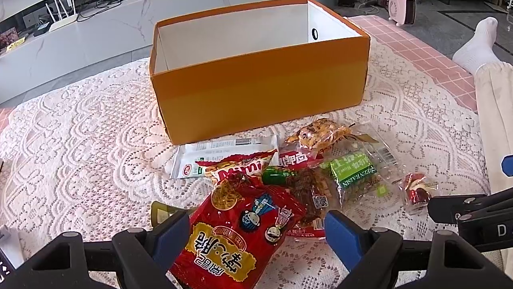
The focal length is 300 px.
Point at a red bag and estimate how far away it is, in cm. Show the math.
Pixel: (240, 234)
Endpoints: (196, 209), (269, 261)
Apparent size = √((269 - 196)² + (261 - 209)²) = 90 px
True size ≈ 7.9 cm
Distance = focal length × true size / apparent size = 300 × 7.9 / 90 = 26.3 cm
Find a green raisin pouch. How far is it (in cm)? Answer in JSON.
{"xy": [358, 176], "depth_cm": 29.8}
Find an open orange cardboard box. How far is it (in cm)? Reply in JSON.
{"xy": [260, 78], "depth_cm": 36.8}
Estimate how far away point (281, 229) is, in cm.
25.8
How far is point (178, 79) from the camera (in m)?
0.339
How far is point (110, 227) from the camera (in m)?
0.318
